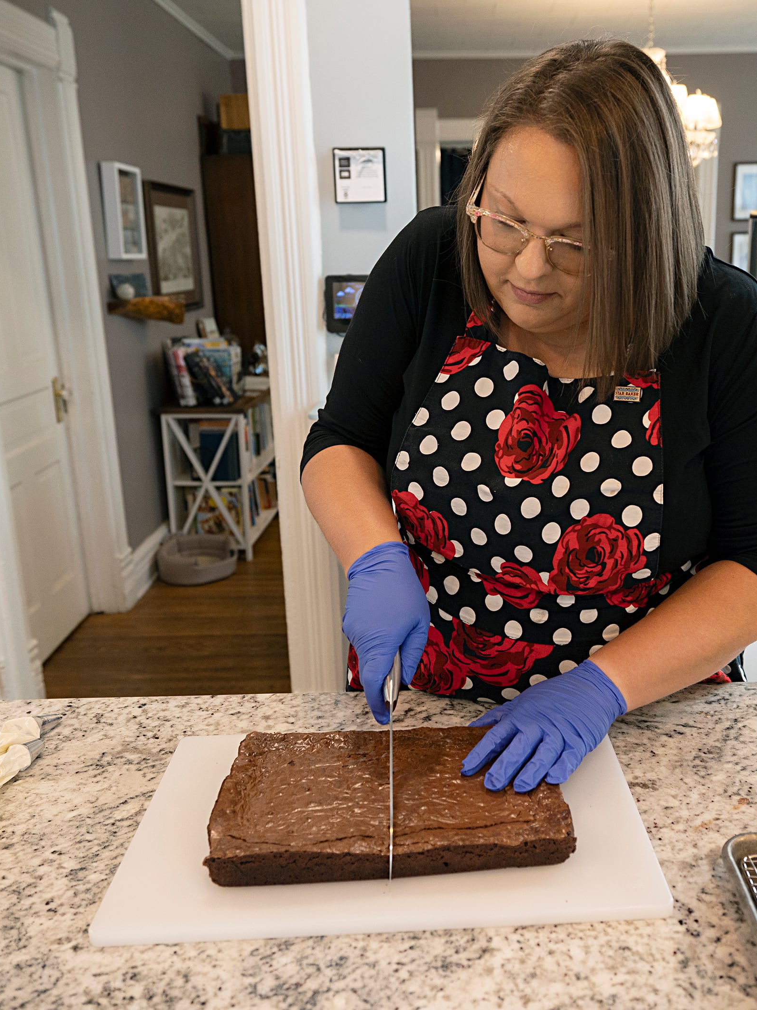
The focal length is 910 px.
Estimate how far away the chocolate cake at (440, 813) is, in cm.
79.2
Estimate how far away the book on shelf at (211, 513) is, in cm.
446.5
